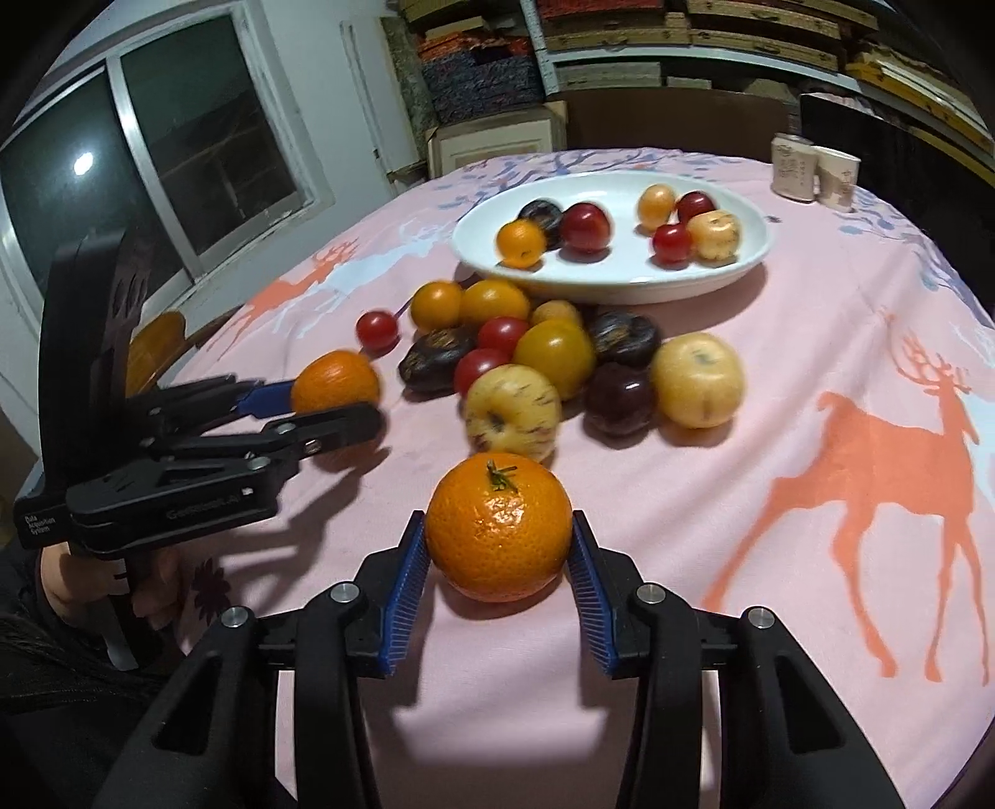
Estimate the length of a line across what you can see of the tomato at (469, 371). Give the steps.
Real size ≈ 2.6 cm
Edge pixels: (453, 384), (498, 350)
Size in pixels = √((498 - 453)² + (384 - 350)²) = 56 px
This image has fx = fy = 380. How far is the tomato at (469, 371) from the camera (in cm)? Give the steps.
Depth = focal length × real size / size in pixels = 380 × 2.6 / 56 = 17.6 cm
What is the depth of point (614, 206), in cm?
32.7
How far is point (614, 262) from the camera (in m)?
0.252
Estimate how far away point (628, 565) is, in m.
0.087
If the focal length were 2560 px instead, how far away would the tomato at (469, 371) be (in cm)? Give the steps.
Depth = focal length × real size / size in pixels = 2560 × 2.6 / 56 = 118.9 cm
